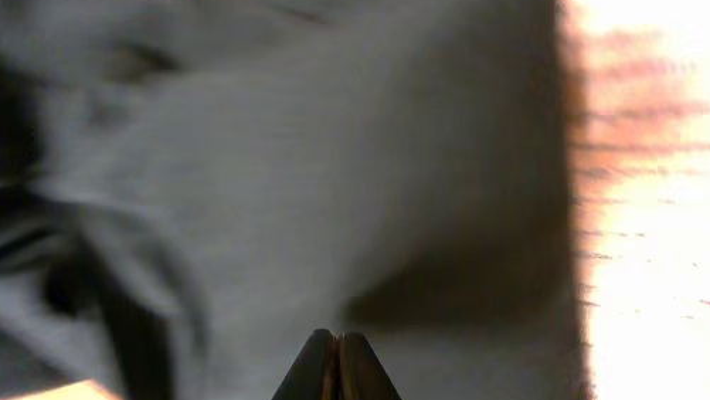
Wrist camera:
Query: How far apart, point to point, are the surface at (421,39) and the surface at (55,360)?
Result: Roughly 28.0 centimeters.
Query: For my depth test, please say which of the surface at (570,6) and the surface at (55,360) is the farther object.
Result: The surface at (55,360).
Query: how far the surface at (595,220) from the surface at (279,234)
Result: Roughly 10.6 centimeters.
